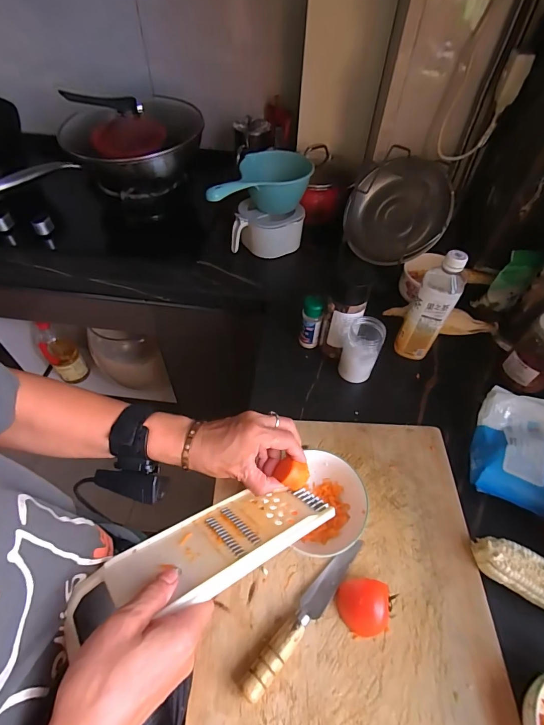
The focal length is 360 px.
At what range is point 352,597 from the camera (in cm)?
39.1

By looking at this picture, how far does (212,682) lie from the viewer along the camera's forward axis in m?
0.355

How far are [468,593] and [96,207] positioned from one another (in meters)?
1.189

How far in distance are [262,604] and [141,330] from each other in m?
0.687

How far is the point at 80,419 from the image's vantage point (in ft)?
1.129

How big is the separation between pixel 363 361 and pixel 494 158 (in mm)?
536

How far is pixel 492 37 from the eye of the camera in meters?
0.648

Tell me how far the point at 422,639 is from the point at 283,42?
4.446ft

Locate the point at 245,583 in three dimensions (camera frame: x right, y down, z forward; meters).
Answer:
(-0.032, 0.267, 0.413)

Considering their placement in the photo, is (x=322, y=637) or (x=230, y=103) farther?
(x=230, y=103)

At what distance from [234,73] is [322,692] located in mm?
1433

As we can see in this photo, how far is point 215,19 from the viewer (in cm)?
100.2

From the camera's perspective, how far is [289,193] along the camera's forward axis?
76.6cm

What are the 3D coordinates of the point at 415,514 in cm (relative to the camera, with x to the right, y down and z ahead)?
(19.4, 20.7, 47.2)

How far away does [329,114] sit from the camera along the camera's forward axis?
1279mm

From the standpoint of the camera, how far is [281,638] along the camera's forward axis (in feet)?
1.194

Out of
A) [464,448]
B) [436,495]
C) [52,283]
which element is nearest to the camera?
[436,495]

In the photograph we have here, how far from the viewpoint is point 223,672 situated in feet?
1.183

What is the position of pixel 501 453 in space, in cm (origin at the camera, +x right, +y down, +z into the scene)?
(32.7, 13.2, 50.3)

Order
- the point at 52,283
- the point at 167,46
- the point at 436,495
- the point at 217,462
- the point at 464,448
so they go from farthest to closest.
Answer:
the point at 167,46
the point at 52,283
the point at 464,448
the point at 436,495
the point at 217,462

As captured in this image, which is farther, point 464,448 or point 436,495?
point 464,448

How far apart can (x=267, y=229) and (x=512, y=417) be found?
59.5cm
